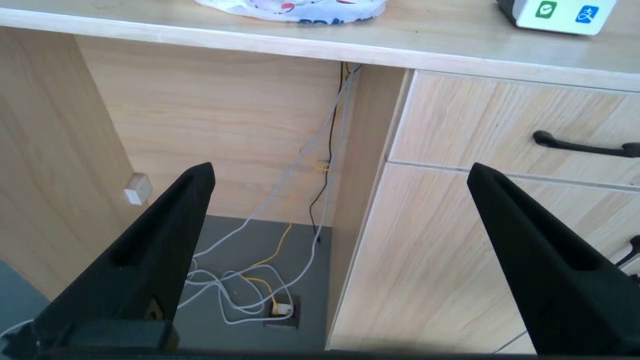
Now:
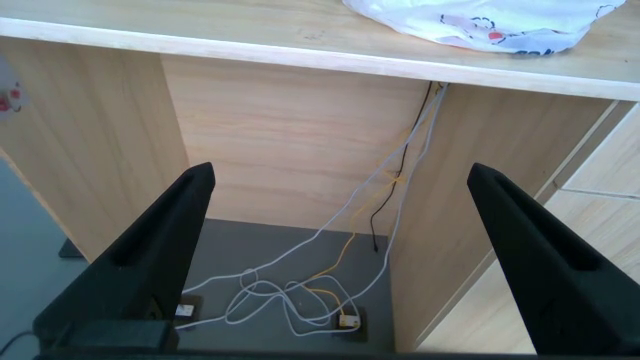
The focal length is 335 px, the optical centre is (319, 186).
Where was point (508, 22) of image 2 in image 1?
out of view
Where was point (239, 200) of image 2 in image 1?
hidden
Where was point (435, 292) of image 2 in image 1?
[342, 276]
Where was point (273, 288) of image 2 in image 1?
[210, 277]
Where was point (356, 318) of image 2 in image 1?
[289, 306]
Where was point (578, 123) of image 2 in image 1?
[397, 95]
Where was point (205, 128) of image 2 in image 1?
[134, 117]
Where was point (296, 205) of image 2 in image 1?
[237, 195]
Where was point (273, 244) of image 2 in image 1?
[215, 234]
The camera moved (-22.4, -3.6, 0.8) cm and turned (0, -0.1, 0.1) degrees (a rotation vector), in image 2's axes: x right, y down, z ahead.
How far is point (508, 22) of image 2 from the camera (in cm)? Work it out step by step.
Match in image 1: out of view, so can't triangulate
Depth ≈ 33.6 cm
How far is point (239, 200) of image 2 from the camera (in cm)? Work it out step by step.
Match in image 1: hidden, so can't triangulate
Depth ≈ 127.2 cm
